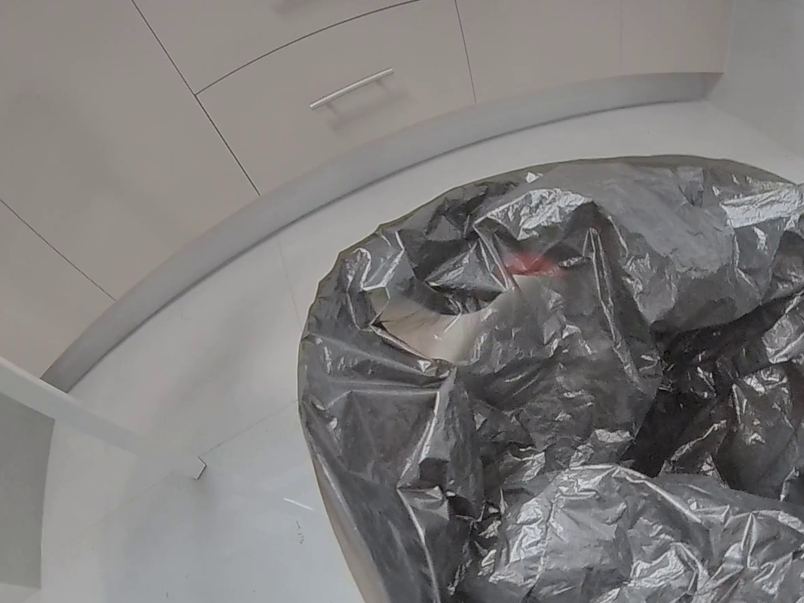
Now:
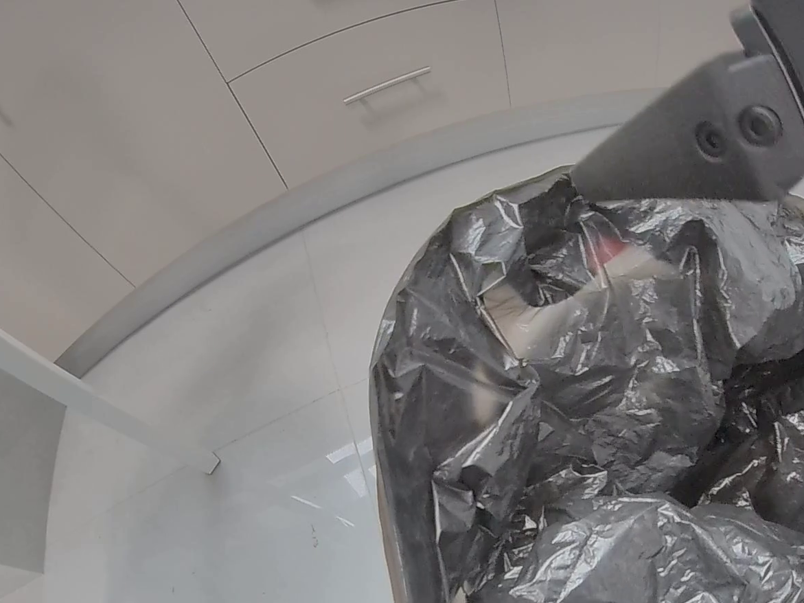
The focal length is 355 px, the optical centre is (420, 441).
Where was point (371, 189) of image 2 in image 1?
[343, 191]
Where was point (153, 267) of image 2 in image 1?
[132, 279]
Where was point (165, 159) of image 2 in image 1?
[138, 172]
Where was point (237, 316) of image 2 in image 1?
[217, 323]
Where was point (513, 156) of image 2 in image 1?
[483, 151]
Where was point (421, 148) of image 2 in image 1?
[391, 147]
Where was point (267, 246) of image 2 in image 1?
[244, 252]
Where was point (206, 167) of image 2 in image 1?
[179, 178]
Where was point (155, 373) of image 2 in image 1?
[140, 384]
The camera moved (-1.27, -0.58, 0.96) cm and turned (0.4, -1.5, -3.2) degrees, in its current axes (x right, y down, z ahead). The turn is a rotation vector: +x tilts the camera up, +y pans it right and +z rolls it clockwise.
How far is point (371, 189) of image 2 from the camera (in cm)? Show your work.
Same point in image 1: (343, 191)
Lens distortion: too large to triangulate
Estimated depth ≈ 65.2 cm
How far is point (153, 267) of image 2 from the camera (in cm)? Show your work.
Same point in image 1: (132, 279)
Lens distortion: too large to triangulate
Estimated depth ≈ 56.0 cm
